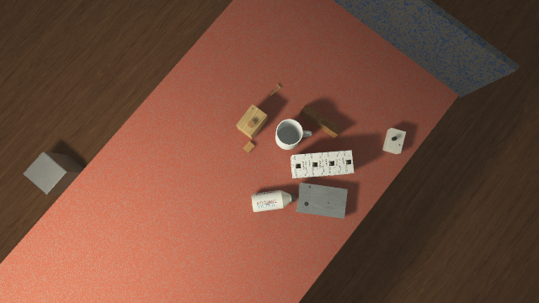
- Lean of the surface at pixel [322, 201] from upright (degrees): 89
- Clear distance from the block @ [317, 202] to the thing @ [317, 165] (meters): 0.017
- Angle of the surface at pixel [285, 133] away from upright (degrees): 89
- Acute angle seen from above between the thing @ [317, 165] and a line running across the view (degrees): 5
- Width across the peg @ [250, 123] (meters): 0.023
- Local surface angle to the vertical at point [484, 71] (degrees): 0
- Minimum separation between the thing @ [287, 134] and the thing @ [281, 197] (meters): 0.144
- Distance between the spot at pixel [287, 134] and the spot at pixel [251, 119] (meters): 0.150
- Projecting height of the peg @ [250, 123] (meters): 0.016
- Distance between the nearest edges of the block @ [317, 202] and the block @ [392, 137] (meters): 0.194
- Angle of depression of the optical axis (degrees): 83
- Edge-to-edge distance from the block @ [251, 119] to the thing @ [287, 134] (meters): 0.054
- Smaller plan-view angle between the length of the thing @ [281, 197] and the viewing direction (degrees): 82
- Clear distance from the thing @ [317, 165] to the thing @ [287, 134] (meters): 0.029
